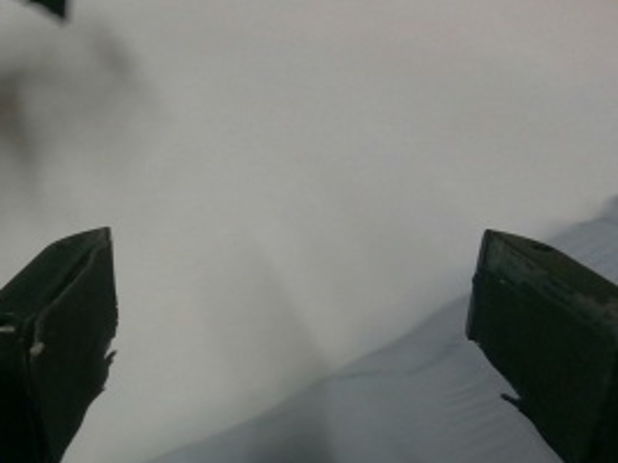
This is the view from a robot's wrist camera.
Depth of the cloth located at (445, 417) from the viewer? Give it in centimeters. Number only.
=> 17.9
